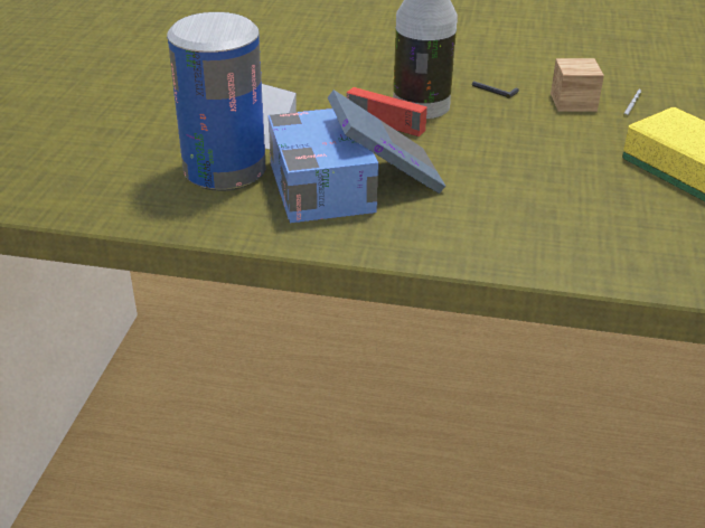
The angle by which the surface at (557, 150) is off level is 0°.
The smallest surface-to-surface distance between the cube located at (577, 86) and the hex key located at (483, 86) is 1.2 inches.
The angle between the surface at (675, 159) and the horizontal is 90°.
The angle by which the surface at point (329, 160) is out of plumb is 90°.
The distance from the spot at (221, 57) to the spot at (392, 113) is 7.6 inches.
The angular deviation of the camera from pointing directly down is 53°.
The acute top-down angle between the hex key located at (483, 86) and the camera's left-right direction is 38°.
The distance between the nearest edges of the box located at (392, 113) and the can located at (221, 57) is 4.1 inches.
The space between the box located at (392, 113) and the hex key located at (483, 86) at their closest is 4.0 inches.
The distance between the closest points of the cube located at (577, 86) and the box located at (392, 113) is 5.1 inches.
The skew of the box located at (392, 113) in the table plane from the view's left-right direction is 31°.
